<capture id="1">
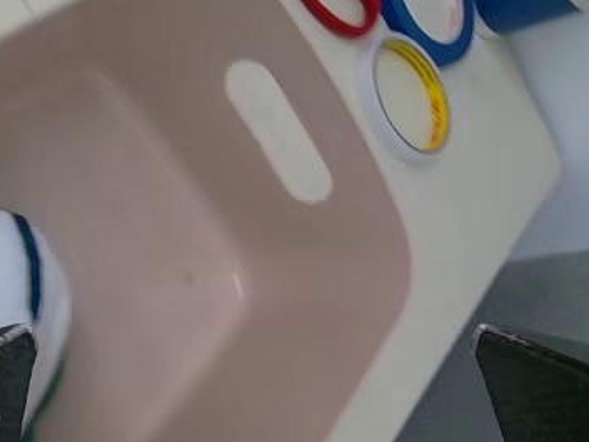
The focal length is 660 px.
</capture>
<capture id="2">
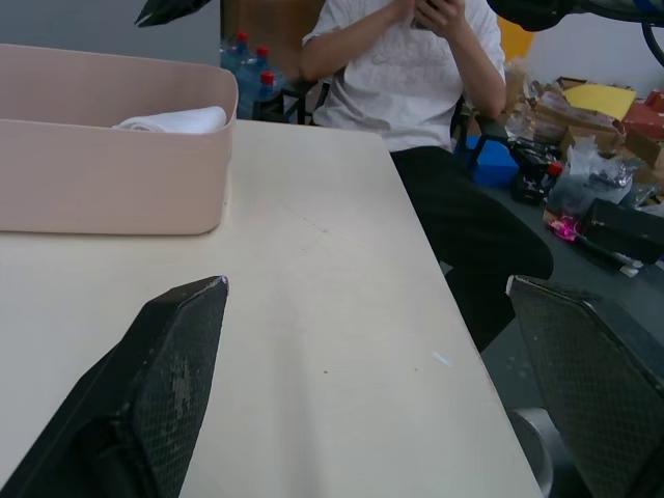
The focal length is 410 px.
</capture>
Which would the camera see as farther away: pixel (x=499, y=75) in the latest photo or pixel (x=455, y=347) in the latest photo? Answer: pixel (x=499, y=75) in the latest photo
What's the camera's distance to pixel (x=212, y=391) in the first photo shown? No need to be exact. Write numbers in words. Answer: thirty centimetres
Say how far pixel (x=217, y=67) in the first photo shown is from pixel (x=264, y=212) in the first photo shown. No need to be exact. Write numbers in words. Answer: seven centimetres
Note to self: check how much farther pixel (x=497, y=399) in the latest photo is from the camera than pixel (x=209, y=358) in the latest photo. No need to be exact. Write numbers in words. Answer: seventeen centimetres
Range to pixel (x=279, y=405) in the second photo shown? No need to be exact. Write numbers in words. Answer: twenty-four centimetres
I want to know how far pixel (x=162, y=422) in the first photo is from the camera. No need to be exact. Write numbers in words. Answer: twenty-eight centimetres
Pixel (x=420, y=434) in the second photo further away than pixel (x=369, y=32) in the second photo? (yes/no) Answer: no
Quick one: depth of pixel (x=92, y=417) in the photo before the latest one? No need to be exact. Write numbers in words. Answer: twenty-six centimetres
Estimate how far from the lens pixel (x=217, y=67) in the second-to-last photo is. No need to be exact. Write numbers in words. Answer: twenty-six centimetres
